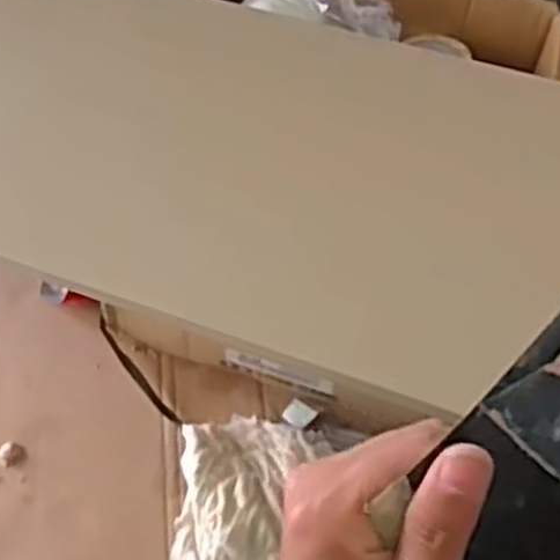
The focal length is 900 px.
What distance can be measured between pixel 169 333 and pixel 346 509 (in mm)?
565

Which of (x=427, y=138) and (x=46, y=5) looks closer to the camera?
(x=46, y=5)

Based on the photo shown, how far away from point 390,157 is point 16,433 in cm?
46.6

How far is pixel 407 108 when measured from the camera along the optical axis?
3.041 feet

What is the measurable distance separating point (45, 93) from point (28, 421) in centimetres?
31.1

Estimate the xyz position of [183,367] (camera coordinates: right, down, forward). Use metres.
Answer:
(-0.095, 0.084, 0.875)

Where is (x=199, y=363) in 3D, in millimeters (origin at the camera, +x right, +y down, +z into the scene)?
(-78, 80, 866)

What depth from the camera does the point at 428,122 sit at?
929 mm

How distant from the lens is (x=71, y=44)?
0.824 meters

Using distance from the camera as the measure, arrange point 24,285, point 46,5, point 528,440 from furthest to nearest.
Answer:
point 24,285 > point 46,5 > point 528,440

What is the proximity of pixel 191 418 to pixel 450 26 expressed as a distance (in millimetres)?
449

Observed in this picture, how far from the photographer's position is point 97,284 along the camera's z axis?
932 mm

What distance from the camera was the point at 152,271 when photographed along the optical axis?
3.128ft

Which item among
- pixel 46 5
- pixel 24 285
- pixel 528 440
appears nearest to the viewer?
pixel 528 440

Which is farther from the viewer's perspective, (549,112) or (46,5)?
(549,112)

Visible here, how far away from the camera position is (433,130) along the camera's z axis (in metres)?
0.932

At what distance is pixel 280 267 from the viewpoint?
38.41 inches

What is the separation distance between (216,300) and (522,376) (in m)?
0.687

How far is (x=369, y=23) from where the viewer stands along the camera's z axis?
33.11 inches

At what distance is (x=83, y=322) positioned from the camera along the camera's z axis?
881 mm

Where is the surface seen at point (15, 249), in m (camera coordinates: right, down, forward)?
(-0.265, -0.031, 0.885)

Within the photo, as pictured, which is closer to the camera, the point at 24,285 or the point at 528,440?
the point at 528,440

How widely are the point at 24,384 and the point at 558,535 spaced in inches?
24.48
